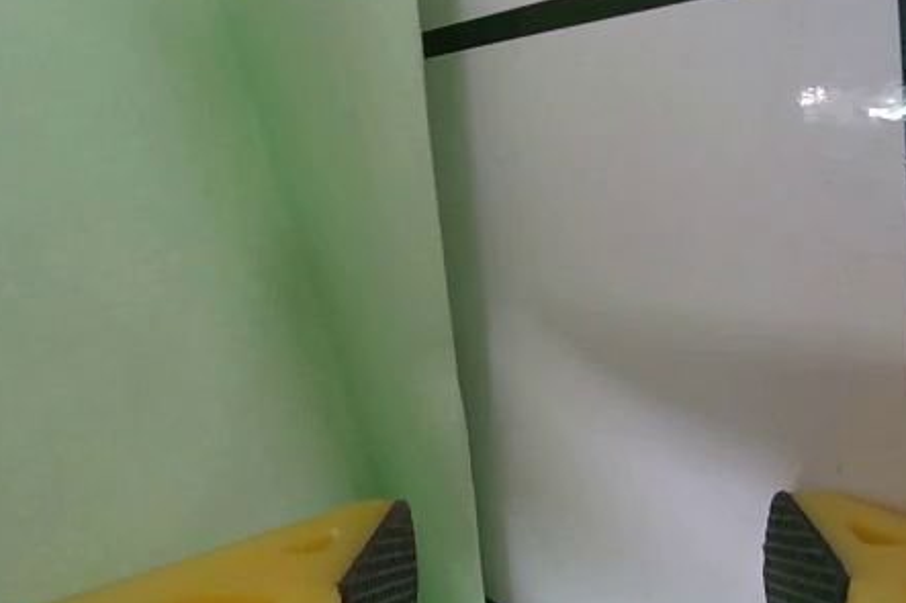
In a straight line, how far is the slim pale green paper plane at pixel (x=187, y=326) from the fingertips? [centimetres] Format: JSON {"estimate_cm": 9.4}
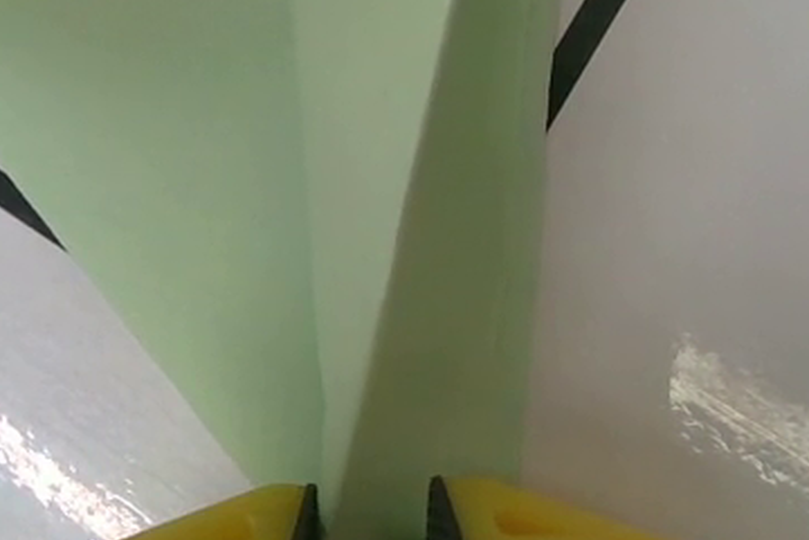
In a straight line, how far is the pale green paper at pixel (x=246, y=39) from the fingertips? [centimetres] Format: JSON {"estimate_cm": 5.7}
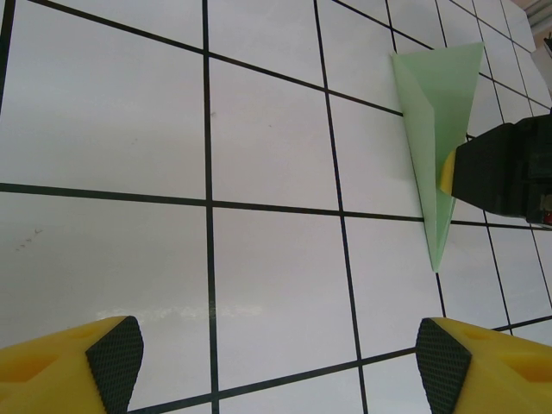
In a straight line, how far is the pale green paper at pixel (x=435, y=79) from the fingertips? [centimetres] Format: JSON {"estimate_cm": 31.7}
